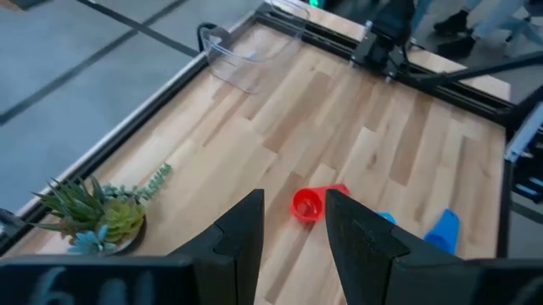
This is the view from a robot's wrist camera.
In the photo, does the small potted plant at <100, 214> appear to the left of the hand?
Yes
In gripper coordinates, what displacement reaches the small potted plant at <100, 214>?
26.4 centimeters left, then 16.3 centimeters down, then 24.7 centimeters forward
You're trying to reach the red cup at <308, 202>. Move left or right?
Right
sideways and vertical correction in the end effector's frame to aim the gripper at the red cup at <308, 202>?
5.4 centimeters right, then 20.3 centimeters down
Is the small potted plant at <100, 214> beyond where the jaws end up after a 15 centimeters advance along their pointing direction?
Yes
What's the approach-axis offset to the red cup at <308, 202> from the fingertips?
35.7 centimeters
